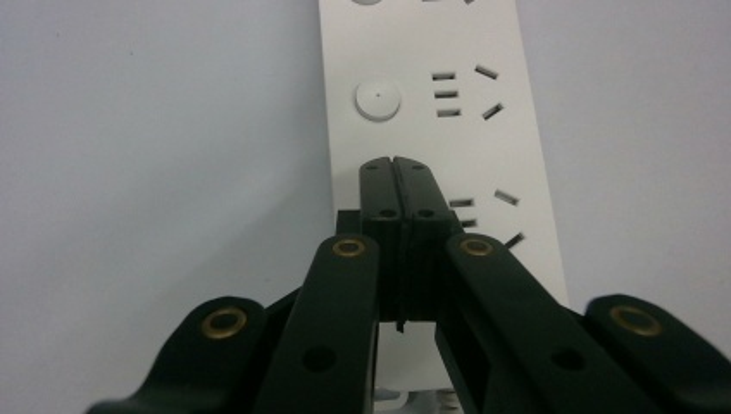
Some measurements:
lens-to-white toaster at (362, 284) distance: white toaster not found
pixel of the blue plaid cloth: not in frame
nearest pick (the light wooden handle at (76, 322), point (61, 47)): not in view
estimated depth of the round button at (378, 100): 12.6cm
